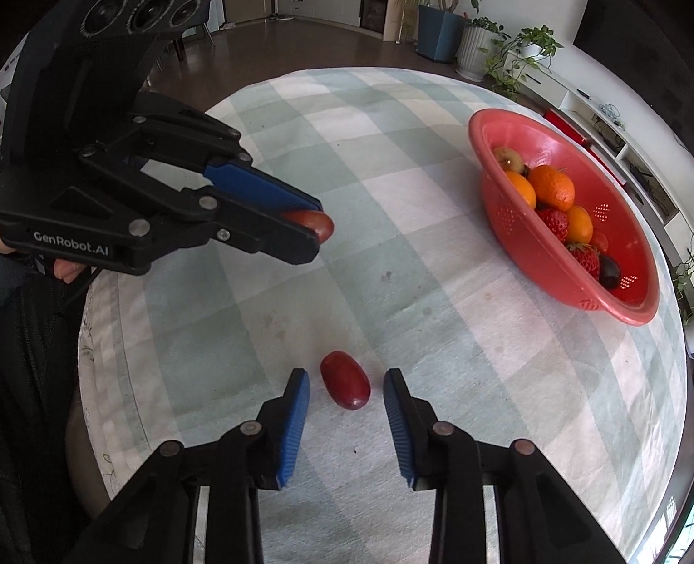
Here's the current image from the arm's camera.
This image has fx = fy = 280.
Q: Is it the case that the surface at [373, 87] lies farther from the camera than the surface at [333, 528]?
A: yes
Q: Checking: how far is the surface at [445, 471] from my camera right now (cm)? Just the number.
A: 5.9
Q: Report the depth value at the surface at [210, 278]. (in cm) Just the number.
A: 14.8
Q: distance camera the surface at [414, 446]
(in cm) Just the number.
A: 7.0
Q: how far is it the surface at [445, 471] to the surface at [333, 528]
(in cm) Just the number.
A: 7.6
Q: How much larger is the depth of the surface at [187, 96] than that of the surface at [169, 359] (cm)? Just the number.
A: 125.3
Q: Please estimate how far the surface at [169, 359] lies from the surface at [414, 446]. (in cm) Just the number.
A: 12.7
